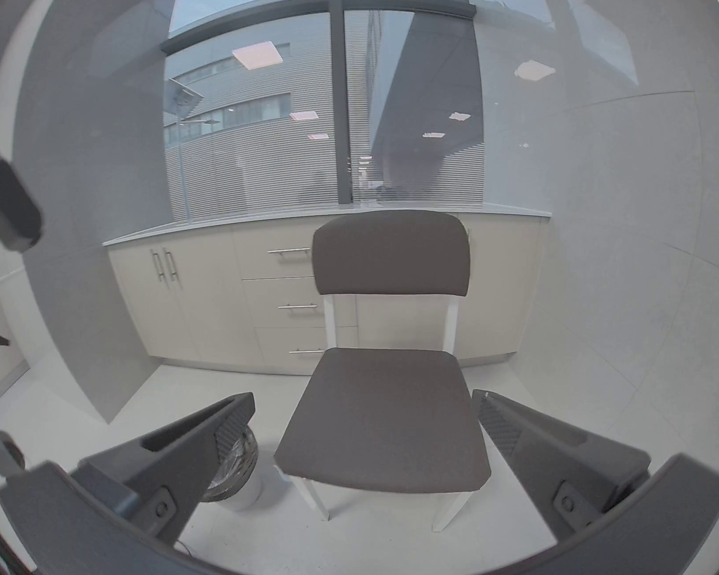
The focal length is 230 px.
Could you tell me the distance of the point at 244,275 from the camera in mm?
838

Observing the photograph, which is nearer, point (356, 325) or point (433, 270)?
point (433, 270)

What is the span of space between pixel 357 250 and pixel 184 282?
82.0 centimetres

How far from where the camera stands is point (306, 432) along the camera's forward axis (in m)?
0.381

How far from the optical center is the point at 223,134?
3.705 ft

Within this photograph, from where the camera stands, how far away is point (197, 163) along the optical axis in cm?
119.5

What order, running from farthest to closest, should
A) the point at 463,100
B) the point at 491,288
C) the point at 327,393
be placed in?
1. the point at 463,100
2. the point at 491,288
3. the point at 327,393

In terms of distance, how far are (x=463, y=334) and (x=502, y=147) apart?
0.975 metres

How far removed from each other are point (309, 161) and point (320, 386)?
3.981 ft

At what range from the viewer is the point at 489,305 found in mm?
893

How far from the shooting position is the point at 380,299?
34.90 inches

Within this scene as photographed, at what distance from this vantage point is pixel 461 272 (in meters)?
0.518

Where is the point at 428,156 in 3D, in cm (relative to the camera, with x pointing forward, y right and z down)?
(117.8, 40.2, -75.7)

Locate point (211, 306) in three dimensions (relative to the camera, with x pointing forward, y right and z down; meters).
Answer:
(0.893, -0.645, 0.084)

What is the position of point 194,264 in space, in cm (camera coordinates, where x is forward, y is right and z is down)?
(81.6, -67.9, -8.9)

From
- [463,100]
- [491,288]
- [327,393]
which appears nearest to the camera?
[327,393]

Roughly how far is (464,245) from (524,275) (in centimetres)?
56.5

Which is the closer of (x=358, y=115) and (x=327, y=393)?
(x=327, y=393)

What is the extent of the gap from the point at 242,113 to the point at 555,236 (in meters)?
1.757

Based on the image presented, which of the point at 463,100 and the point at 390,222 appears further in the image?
the point at 463,100

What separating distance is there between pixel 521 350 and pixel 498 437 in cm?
120.3

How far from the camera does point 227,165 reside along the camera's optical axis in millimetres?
1217

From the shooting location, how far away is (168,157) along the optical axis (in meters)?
1.117
